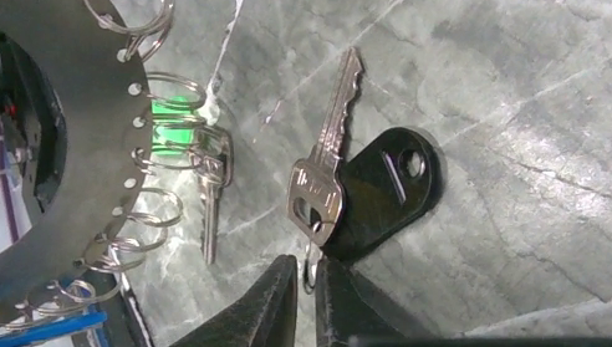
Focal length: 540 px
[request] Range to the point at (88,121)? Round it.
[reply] 0.17 m
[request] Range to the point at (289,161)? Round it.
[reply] 0.17 m
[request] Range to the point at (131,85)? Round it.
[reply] 0.17 m
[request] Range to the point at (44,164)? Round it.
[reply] 0.38 m
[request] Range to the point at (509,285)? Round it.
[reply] 0.11 m
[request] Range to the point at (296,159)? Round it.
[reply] 0.16 m
